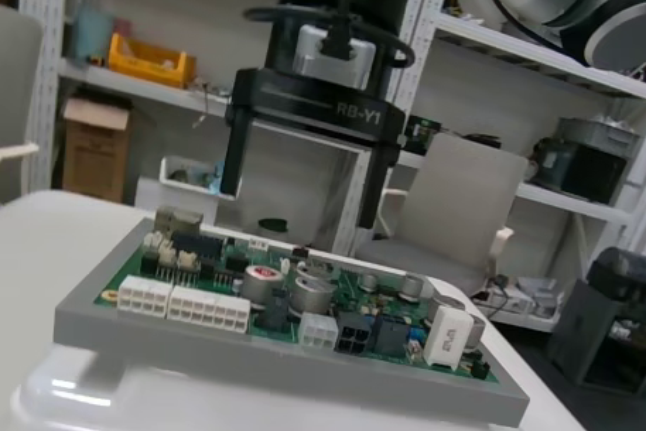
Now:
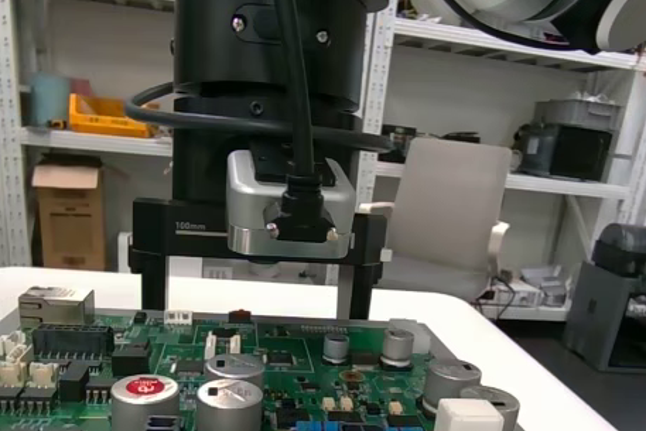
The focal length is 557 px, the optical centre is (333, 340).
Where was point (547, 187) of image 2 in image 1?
[556, 202]
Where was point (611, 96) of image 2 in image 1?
[632, 125]
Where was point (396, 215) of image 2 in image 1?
[409, 204]
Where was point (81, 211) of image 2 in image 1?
[106, 150]
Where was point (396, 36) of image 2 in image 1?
[437, 30]
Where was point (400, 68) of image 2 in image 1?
[436, 62]
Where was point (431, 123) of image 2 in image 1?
[457, 122]
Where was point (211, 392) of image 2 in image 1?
[303, 281]
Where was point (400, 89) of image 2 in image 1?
[433, 83]
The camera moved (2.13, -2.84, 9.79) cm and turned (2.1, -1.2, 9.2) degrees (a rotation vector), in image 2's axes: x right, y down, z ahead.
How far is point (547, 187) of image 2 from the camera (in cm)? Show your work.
Same point in image 1: (556, 202)
Lens distortion: small
With the camera's turn undone = (556, 202) rotated by (-2.1, 1.2, -9.2) degrees = (544, 188)
Disparity in x = 544 - 547 = -3 px, too small to triangulate
Estimated depth: about 268.7 cm
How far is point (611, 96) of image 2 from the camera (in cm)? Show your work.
Same point in image 1: (632, 125)
Lens distortion: small
With the camera's turn undone = (632, 125) rotated by (-2.1, 1.2, -9.2) degrees = (606, 100)
Disparity in x = 606 - 611 = -5 px, too small to triangulate
Estimated depth: about 272.1 cm
